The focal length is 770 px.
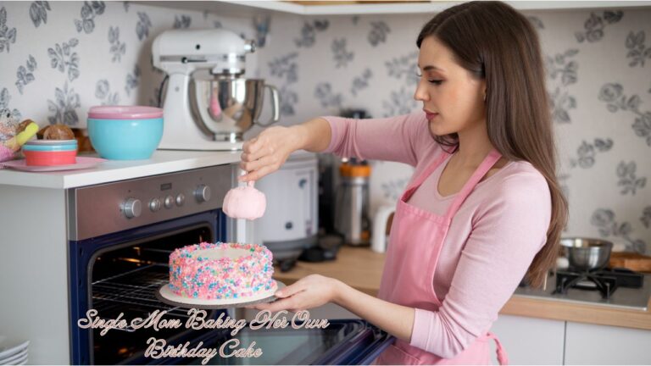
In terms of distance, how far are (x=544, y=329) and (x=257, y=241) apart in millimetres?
904

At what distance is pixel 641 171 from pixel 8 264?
1880mm

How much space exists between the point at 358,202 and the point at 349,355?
1247mm

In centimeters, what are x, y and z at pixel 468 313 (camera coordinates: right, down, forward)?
(27, 24, 144)

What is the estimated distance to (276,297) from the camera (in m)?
1.41

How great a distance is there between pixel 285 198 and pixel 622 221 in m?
1.09

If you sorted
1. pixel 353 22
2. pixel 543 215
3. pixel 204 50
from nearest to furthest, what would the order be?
pixel 543 215 → pixel 204 50 → pixel 353 22

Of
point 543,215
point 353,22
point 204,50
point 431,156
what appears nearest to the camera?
point 543,215

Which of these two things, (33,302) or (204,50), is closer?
(33,302)

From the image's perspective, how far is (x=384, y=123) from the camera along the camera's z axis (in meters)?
1.88

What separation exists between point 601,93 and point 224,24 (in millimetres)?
1262

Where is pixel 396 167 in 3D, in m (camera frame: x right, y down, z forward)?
(0.25, -0.06, 2.72)

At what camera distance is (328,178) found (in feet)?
9.15

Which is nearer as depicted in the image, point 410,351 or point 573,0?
point 410,351

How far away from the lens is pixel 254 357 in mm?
1548

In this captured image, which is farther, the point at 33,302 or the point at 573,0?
the point at 573,0

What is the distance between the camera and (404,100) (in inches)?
105

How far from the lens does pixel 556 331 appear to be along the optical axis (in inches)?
79.5

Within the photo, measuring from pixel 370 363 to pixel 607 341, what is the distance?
2.41 ft

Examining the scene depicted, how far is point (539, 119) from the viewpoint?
149cm

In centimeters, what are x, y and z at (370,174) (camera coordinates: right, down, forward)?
(16, -3, 276)

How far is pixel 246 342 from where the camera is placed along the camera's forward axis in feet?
5.30

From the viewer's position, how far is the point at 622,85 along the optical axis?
243cm
